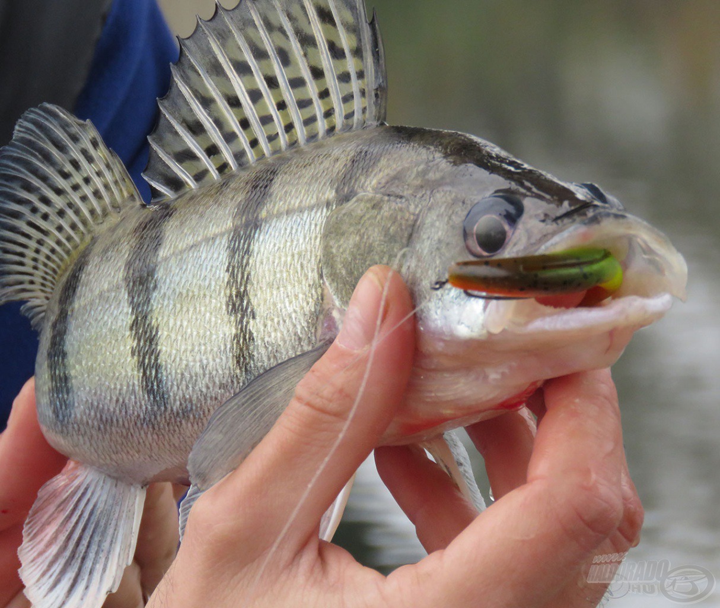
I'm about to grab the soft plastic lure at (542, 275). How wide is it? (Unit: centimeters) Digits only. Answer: 1.1
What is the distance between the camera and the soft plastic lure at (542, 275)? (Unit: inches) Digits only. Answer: 10.6
